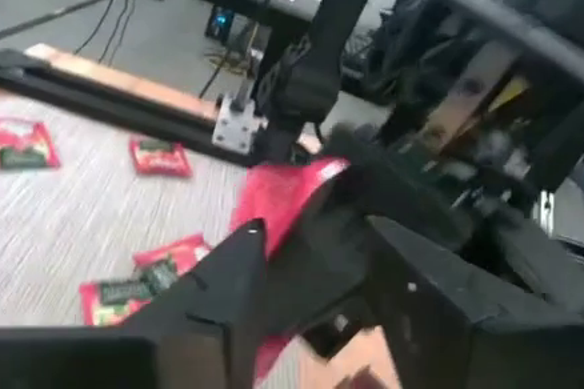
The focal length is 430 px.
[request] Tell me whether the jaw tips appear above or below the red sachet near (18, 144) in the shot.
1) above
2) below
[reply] 2
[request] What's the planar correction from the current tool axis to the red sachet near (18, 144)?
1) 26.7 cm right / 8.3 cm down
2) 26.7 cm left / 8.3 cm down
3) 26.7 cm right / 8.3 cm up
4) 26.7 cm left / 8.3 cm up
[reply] 2
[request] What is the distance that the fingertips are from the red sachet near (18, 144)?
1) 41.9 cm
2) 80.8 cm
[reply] 1
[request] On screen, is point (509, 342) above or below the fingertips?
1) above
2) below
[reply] 2
